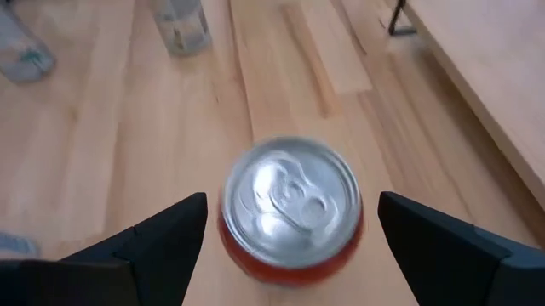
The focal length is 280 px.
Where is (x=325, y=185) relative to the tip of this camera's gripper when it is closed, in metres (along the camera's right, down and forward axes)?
(0.011, -0.006, 0.001)

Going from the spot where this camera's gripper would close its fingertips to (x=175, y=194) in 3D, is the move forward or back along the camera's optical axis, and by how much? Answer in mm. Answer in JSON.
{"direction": "forward", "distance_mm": 138}

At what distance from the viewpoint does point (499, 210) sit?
0.733 ft

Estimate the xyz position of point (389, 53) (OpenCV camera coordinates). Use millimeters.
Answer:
(139, -118, 322)

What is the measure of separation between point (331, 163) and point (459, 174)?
0.619 feet

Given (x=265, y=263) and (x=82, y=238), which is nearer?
(x=265, y=263)

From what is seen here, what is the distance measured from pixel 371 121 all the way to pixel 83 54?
36.2 cm

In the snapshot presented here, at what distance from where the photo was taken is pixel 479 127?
0.263m

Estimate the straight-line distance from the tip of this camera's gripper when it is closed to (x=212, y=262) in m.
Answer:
0.137

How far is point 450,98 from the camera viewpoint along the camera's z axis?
0.283 meters

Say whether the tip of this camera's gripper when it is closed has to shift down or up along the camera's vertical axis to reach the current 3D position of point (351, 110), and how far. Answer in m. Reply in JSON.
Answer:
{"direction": "up", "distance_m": 0.063}

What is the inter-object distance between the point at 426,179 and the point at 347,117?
91mm

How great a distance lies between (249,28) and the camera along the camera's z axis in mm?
359

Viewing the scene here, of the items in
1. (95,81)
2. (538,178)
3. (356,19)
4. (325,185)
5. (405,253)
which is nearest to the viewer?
(405,253)

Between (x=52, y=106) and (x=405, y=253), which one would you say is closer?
(x=405, y=253)

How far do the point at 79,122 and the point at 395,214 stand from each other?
12.71 inches

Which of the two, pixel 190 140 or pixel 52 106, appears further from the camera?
pixel 52 106

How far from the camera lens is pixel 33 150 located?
0.918 ft

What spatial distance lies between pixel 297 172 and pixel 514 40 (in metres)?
0.286

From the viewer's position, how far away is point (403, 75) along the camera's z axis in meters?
0.303

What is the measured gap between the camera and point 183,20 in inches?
11.75

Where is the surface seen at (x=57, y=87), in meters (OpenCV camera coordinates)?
(-0.251, -0.078, 0.324)

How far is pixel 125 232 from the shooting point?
0.071 m

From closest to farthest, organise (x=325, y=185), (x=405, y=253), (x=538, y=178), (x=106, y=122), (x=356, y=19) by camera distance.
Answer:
(x=405, y=253), (x=325, y=185), (x=538, y=178), (x=106, y=122), (x=356, y=19)

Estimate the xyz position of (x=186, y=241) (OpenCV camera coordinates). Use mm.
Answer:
(-26, 27, 86)

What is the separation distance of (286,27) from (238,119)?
6.12 inches

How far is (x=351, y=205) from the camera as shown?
0.350ft
